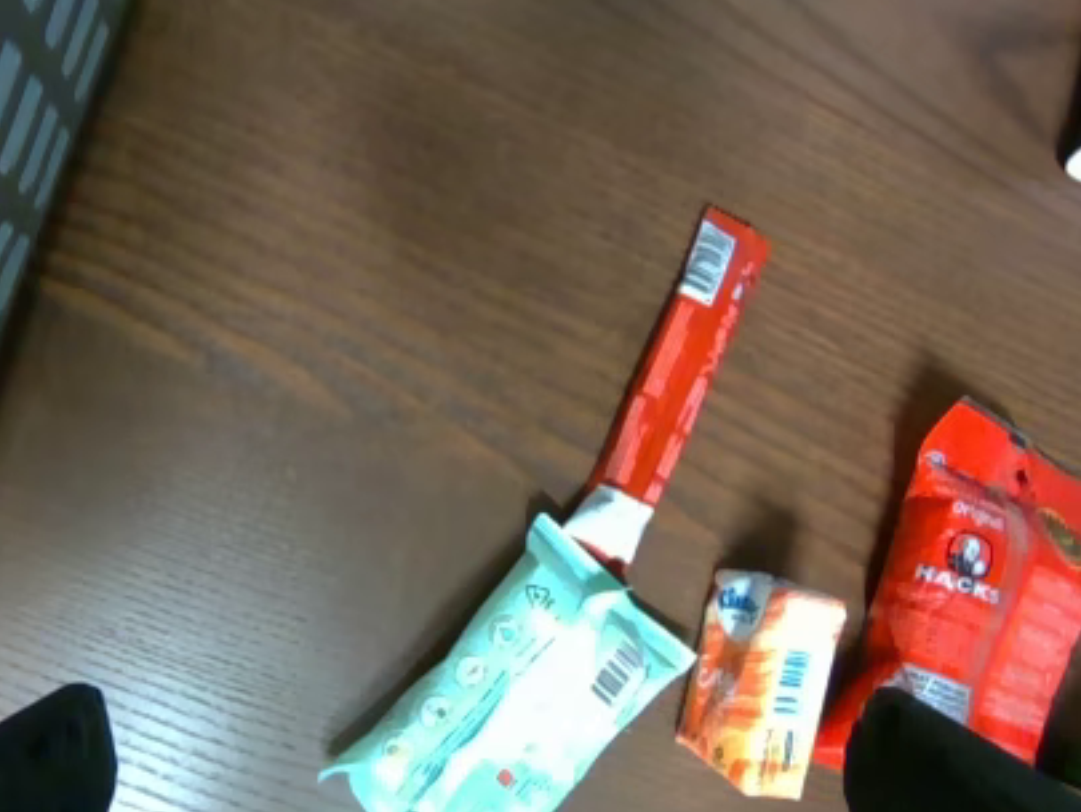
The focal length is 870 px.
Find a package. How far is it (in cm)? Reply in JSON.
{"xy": [991, 572], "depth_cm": 33.2}
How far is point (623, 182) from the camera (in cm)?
35.3
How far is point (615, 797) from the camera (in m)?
0.353
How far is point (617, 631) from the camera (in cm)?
33.2
